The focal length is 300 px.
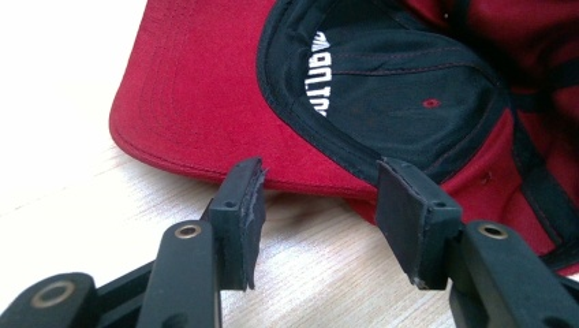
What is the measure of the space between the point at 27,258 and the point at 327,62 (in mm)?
169

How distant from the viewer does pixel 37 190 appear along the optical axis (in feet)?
0.43

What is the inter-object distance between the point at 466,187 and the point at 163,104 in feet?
0.47

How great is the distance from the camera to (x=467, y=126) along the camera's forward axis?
0.512 feet

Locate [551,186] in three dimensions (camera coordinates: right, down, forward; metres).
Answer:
(0.132, 0.011, 0.149)

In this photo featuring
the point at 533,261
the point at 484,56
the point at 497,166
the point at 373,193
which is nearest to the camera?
the point at 533,261

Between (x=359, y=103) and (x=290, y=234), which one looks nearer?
(x=290, y=234)

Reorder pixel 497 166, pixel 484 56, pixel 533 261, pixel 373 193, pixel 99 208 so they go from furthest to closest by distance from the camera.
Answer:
pixel 484 56 → pixel 497 166 → pixel 99 208 → pixel 373 193 → pixel 533 261

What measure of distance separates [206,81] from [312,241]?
93mm

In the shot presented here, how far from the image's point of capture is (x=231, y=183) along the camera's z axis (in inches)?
3.23

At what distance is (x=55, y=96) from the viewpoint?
15.4cm

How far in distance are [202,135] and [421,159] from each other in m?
0.10

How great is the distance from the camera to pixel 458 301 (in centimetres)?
6.6

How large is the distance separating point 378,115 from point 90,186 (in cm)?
14.6

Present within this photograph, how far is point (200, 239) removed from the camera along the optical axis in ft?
0.21

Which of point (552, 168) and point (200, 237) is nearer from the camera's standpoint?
point (200, 237)

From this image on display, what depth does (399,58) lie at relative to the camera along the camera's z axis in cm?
17.7

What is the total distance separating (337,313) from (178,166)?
0.09m

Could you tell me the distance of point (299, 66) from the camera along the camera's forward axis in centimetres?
16.7

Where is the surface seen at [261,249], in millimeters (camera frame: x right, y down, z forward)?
(-12, 37, 128)

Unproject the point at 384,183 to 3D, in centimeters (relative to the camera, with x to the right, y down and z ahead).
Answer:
(3.0, 0.6, 9.3)

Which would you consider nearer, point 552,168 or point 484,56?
point 552,168

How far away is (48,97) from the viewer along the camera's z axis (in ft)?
0.50
